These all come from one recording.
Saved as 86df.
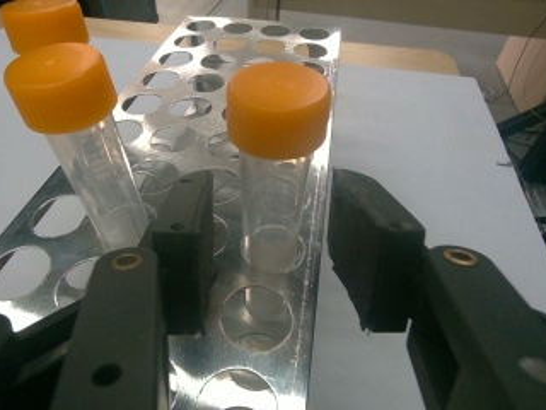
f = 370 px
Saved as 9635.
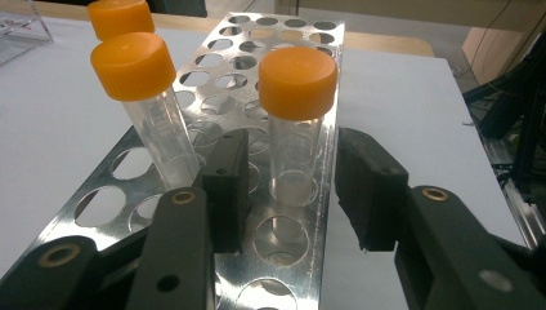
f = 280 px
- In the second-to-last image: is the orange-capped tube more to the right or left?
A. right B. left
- B.
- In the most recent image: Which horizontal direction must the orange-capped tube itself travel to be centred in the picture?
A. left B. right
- B.
